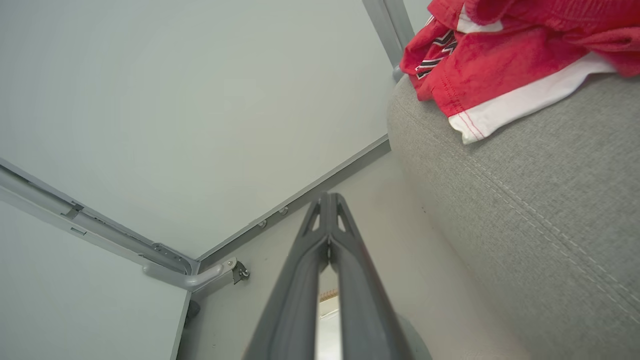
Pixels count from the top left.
The distance from the camera to the point at (119, 223) is 32.0 inches.
Of the point at (206, 245) and the clothing at (500, 55), the more distant from the viewpoint is the point at (206, 245).
In camera coordinates, the point at (362, 75) has a depth of 24.8 inches.
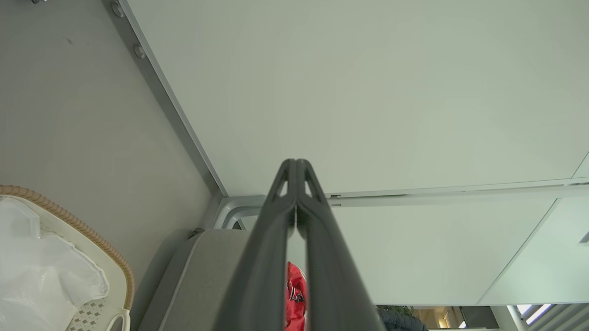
The distance from the camera to the point at (220, 271) is 24.0 inches.
Of the point at (64, 23) and the point at (152, 204), the more distant from the viewpoint is the point at (152, 204).
In camera coordinates, the point at (81, 157) has a depth of 18.5 inches.
